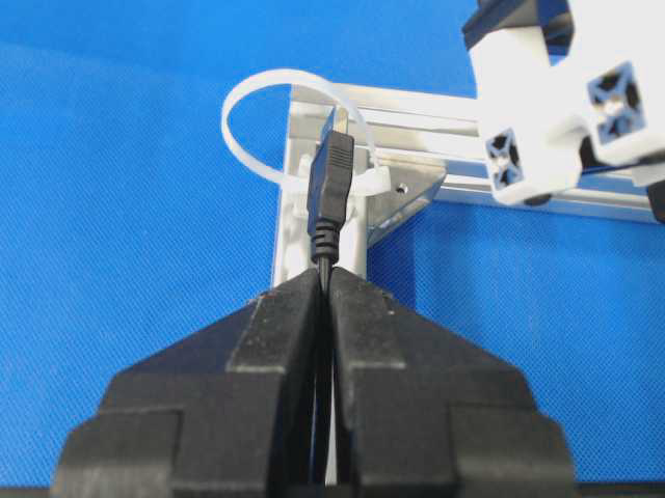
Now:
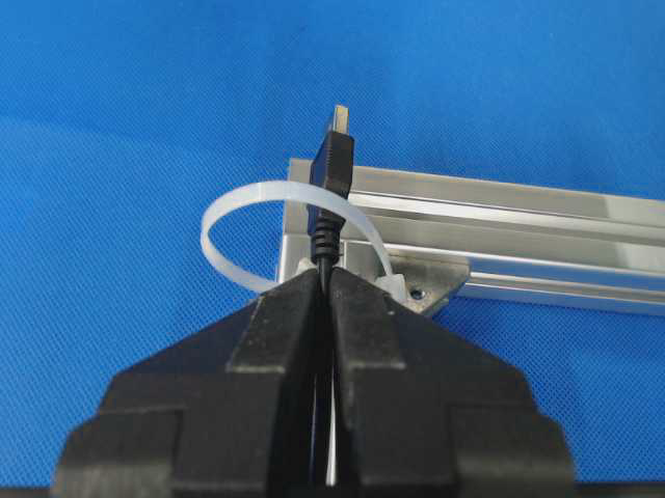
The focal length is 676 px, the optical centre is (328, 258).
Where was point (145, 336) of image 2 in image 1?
[170, 230]
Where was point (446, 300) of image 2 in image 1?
[426, 200]
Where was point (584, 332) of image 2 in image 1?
[547, 232]
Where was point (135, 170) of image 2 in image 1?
[157, 95]
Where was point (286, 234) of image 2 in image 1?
[289, 139]
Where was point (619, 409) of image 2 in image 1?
[576, 294]
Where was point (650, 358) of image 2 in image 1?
[605, 254]
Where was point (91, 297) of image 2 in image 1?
[123, 198]
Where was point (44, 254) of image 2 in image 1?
[81, 163]
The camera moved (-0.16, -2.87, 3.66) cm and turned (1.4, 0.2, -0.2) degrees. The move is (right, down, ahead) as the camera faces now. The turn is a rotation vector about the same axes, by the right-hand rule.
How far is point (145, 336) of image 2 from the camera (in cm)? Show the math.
Match in image 1: (170, 230)
Lens distortion: small
Corrected for the turn = (170, 230) rotated by (-1.4, -0.2, 0.2) degrees = (168, 246)
Disparity in y = 246 − 336 = -90 px
Pixels from centre = 246 − 258 = -12 px
Depth = (focal length × move down − pixels from centre × move ahead) ÷ disparity = (676 × (-2.87) − (-12) × 3.66) ÷ (-90) = (-1940.12 − (-43.92)) ÷ (-90) = -1896.2 ÷ (-90) = 21.1 cm
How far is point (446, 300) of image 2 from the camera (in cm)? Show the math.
Match in image 1: (426, 200)
Lens distortion: small
Corrected for the turn = (426, 200) rotated by (-1.4, -0.2, 0.2) degrees = (424, 217)
Disparity in y = 217 − 300 = -83 px
Pixels from centre = 217 − 258 = -41 px
Depth = (focal length × move down − pixels from centre × move ahead) ÷ disparity = (676 × (-2.87) − (-41) × 3.66) ÷ (-83) = (-1940.12 − (-150.06)) ÷ (-83) = -1790.06 ÷ (-83) = 21.6 cm
